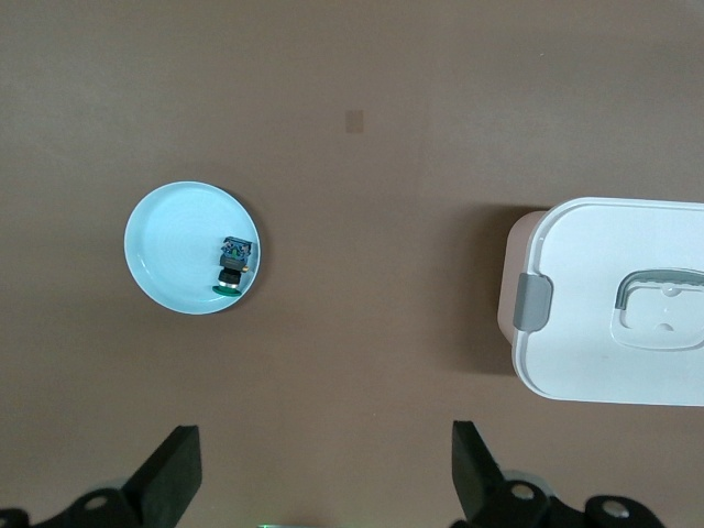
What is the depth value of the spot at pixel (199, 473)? 15.0 cm.
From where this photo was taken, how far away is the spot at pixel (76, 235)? 58.8 cm.
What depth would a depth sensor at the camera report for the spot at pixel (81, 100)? 55.4 cm.
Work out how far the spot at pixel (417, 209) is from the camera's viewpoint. 59.8 cm.
